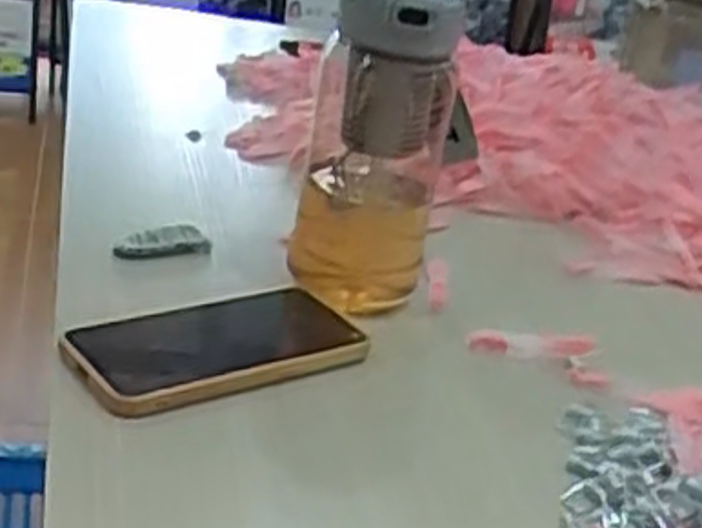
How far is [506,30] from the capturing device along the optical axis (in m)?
2.902

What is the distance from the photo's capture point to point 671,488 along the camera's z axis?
518 mm

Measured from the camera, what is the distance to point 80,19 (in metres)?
1.165

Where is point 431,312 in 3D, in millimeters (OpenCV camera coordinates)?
(49, 29, 685)

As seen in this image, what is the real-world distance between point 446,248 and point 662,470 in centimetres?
26.5

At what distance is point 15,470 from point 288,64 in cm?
45.3

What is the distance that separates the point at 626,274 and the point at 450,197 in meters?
0.143

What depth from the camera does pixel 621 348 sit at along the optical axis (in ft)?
2.238

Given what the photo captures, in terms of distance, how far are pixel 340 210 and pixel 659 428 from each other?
21.1 centimetres

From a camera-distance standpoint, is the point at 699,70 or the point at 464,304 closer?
the point at 464,304

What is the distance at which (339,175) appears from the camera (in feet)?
2.086

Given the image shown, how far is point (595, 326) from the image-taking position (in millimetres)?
705

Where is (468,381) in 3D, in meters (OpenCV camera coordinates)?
(0.064, 0.064, 0.616)

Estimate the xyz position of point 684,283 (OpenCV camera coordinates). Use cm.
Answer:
(23.8, 1.4, 79.9)

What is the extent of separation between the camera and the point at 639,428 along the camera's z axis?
585 millimetres

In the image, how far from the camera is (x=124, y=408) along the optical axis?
54.3cm

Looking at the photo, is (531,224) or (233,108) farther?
(233,108)

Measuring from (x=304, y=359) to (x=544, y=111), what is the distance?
42.0 cm

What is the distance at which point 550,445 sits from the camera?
57.3 centimetres

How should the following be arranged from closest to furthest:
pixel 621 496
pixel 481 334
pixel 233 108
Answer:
1. pixel 621 496
2. pixel 481 334
3. pixel 233 108

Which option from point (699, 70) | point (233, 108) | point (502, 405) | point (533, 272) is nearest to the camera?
point (502, 405)

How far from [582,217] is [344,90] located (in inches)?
11.20

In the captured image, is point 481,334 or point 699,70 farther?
point 699,70
